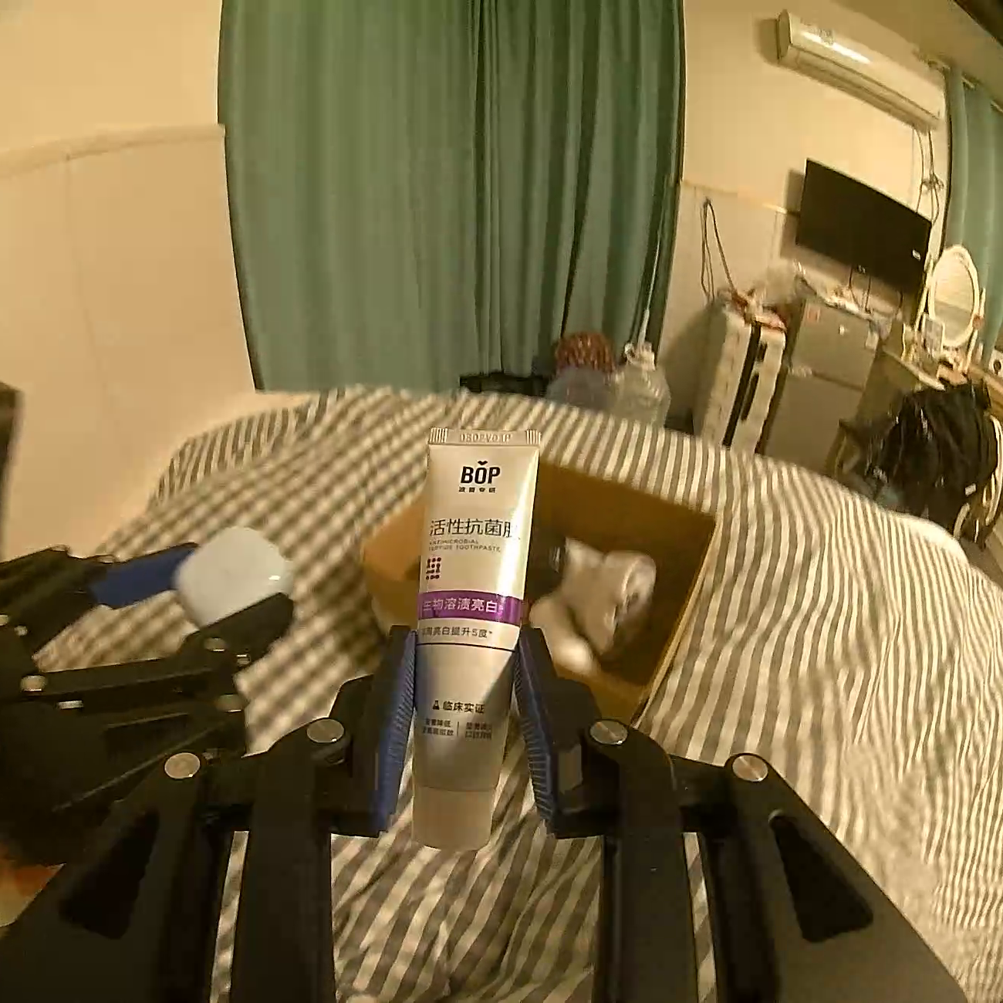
Does the white BOP toothpaste tube span less than 5 centimeters in width?
A. Yes
B. No
A.
Does the white BOP toothpaste tube lie closer to the camera than the case seen at (231, 575), or farther from it?
A. farther
B. closer
B.
which way would the case seen at (231, 575) have to go, left or right, to be in the middle of the frame horizontally?
A. right
B. left
A.
The case seen at (231, 575) doesn't move. Which way, right or left, does the white BOP toothpaste tube need to travel in the image to reach it?
A. right
B. left
B.
